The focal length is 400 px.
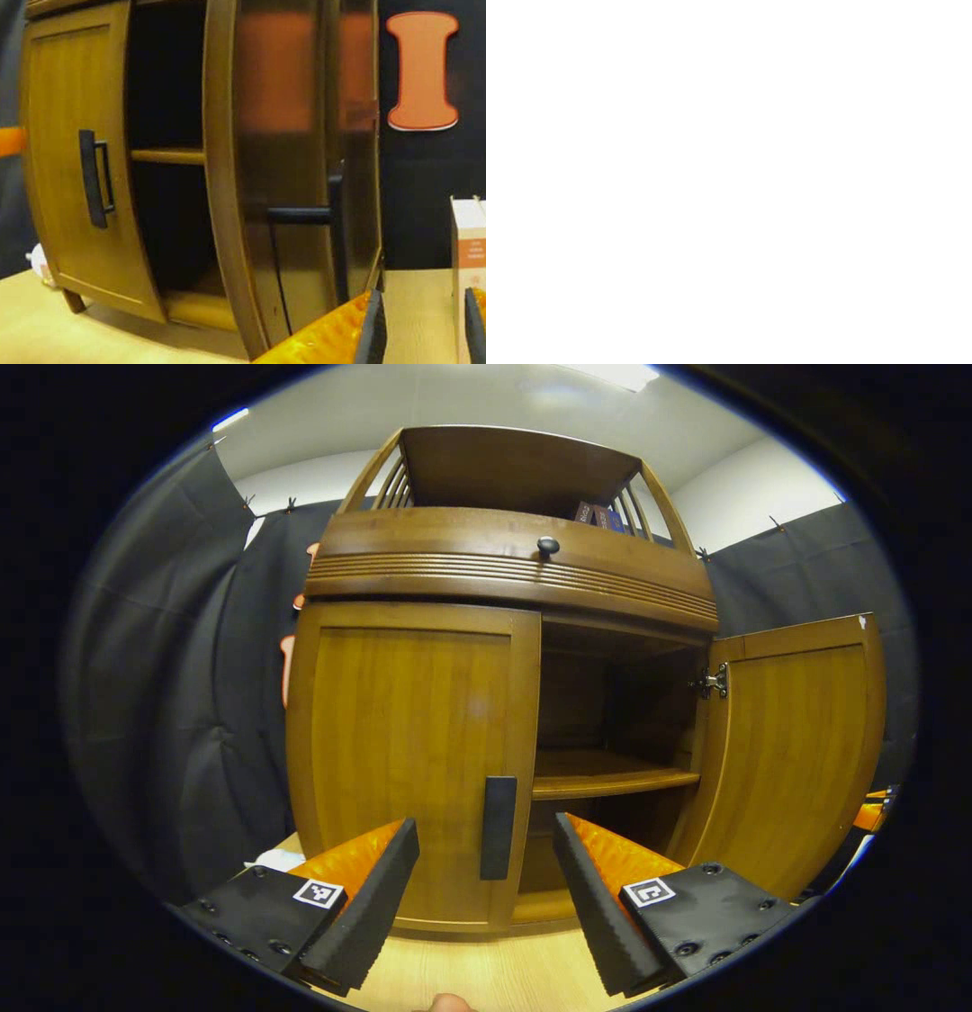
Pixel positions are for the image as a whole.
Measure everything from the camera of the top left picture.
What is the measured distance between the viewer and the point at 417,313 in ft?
2.304

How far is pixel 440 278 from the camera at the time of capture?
846mm

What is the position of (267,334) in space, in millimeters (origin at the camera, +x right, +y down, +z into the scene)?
(4, 79, 170)

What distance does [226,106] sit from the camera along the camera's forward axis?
144 millimetres

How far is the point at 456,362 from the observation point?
20.31 inches

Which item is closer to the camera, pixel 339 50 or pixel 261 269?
pixel 261 269

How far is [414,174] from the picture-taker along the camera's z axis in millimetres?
915

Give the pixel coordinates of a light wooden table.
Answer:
(45,352)

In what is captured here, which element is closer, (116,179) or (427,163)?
(116,179)

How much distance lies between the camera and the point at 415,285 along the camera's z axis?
0.837 meters

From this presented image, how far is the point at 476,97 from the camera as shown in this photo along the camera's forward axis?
2.651 feet

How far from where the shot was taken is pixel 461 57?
80.0 centimetres

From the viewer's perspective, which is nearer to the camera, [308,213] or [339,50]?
[308,213]

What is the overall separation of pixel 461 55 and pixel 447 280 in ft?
2.099

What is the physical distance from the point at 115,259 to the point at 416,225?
733mm

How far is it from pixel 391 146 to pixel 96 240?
28.25 inches

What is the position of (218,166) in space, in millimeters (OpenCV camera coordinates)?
(-9, -6, 151)

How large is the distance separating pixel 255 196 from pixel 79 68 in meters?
0.515
